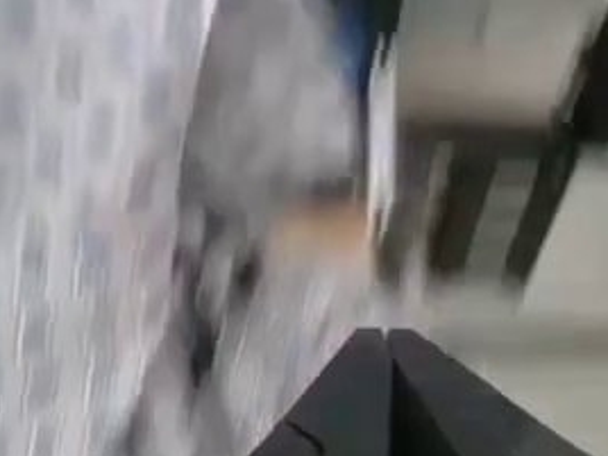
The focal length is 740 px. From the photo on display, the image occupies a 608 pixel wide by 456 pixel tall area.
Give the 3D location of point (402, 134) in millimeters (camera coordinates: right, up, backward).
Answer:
(101, 95, -751)

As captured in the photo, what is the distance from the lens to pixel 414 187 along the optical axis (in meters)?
0.769

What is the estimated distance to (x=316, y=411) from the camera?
3.00 inches

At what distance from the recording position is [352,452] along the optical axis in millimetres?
67

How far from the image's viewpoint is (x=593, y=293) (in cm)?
195.9

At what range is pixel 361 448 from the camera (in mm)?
69

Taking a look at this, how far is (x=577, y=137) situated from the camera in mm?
744

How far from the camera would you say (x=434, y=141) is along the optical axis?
74.7 cm

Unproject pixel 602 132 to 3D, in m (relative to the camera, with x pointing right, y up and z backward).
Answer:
(0.301, 0.096, -0.730)

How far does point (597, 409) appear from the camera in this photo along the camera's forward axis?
1.644 meters

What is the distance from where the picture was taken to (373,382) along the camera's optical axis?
0.085 metres
